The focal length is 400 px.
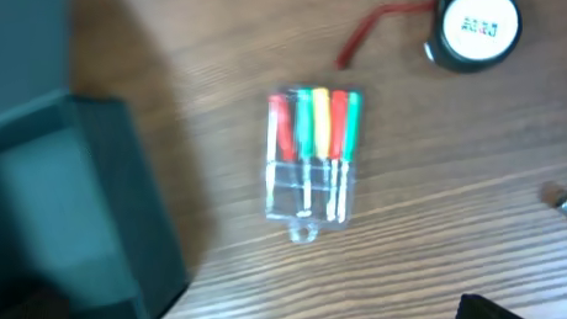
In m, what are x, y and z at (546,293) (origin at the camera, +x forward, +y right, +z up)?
(0.317, 0.203, -0.104)

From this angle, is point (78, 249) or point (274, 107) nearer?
point (274, 107)

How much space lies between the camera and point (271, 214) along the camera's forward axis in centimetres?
34.1

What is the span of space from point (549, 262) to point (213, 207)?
10.61 inches

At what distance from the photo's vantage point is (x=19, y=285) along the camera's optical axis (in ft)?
1.269

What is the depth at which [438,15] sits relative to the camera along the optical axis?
27.9 centimetres

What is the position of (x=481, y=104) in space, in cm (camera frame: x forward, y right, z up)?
(30.7, 14.8, 4.1)

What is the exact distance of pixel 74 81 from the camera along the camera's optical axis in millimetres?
354

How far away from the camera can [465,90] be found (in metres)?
0.308

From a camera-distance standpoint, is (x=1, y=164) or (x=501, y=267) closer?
(x=501, y=267)

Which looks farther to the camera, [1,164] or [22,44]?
[1,164]

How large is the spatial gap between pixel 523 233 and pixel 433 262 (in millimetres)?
70

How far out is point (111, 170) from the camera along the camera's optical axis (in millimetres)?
293

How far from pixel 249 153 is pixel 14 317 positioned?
0.269m

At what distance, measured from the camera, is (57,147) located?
0.360 metres

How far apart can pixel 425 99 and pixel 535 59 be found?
7.9cm

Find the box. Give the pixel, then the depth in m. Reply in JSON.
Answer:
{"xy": [19, 191], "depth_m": 0.373}

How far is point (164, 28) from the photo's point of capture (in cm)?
33.6
